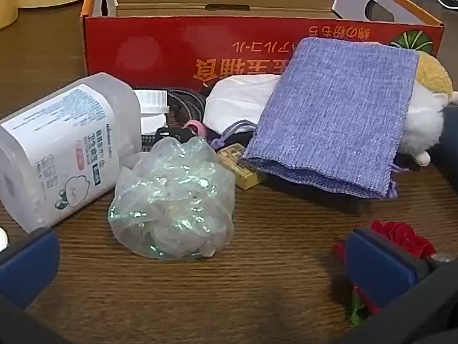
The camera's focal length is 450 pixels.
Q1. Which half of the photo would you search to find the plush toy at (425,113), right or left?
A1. Right

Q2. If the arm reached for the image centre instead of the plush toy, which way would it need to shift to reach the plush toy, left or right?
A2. Right

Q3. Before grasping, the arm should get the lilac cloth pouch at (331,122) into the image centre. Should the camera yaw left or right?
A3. Right

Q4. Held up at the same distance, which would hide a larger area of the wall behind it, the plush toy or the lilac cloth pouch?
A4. The lilac cloth pouch

